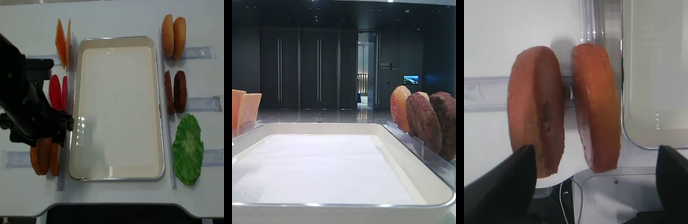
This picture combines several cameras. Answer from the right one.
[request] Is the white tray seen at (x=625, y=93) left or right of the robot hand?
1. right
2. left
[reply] 1
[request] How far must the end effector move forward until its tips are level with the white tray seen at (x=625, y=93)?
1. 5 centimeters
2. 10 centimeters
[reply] 2
